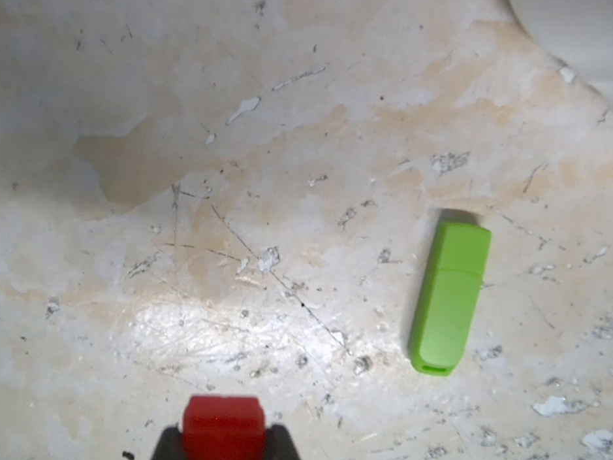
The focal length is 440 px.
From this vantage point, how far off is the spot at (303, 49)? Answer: 15.7 cm
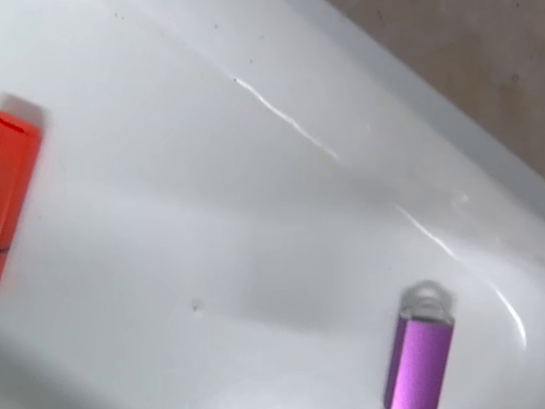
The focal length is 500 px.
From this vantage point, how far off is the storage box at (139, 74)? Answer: 15.6 cm
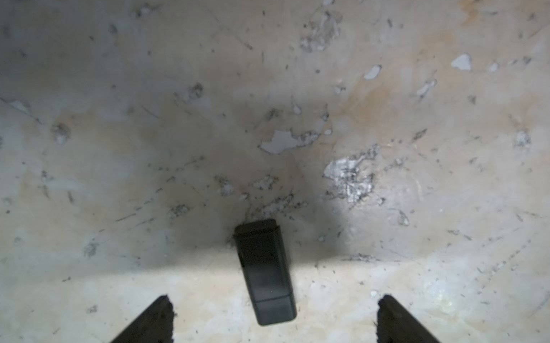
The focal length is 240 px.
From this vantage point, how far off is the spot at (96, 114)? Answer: 9.5 cm
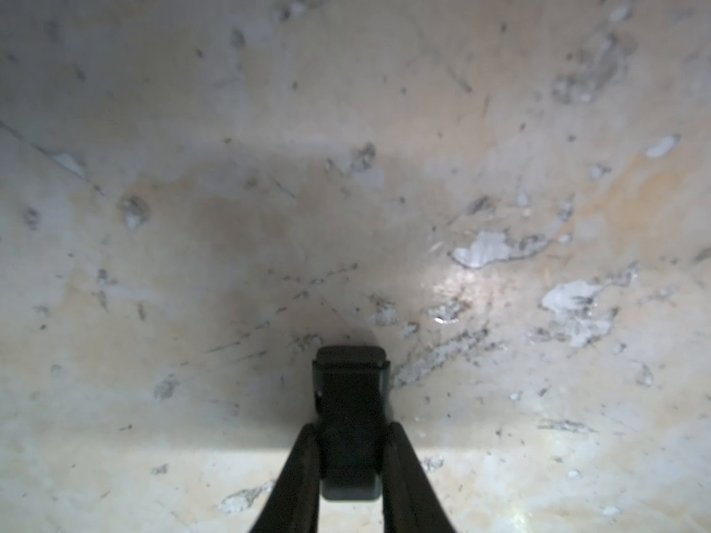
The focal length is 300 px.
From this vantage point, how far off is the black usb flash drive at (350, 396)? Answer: 8.1 cm
